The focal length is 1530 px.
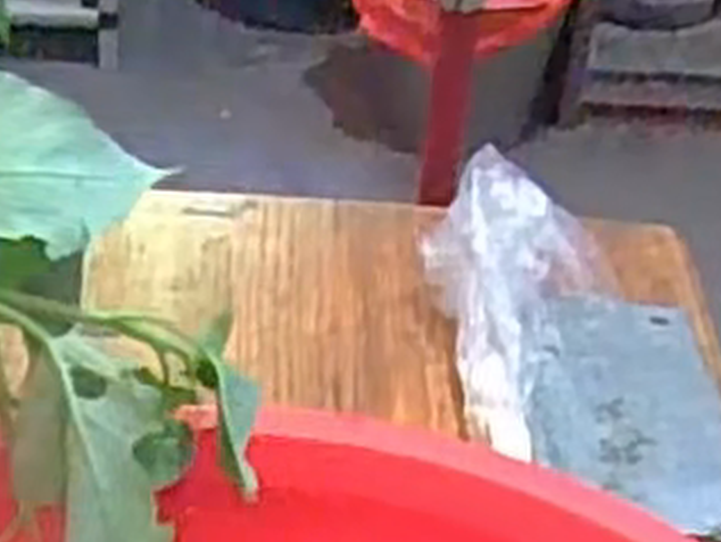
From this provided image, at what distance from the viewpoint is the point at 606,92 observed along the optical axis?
202.3cm

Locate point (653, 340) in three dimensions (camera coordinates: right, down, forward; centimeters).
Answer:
(14.6, 3.5, 76.4)

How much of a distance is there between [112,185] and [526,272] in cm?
35.2

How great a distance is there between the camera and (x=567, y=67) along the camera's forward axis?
2.013 meters

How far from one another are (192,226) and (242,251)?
33 mm

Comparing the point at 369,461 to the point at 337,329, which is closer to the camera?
the point at 369,461

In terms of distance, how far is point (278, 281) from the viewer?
78.5 cm

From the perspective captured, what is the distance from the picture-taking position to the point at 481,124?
1912 mm

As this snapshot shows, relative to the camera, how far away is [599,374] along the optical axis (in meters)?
0.729

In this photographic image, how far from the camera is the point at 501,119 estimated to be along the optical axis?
6.317ft

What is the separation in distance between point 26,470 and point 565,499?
155 millimetres

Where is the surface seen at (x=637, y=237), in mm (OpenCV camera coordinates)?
(152, -18, 845)

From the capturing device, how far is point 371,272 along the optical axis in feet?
2.611

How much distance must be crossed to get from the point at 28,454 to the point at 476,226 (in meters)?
0.356

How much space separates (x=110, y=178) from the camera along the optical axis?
0.418 meters

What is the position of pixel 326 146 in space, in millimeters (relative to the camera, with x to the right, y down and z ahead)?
(-44, -158, 1977)

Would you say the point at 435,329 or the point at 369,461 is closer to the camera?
the point at 369,461

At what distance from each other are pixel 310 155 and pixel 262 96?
0.441 feet

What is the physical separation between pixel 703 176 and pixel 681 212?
0.071 m

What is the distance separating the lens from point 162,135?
1.994 m
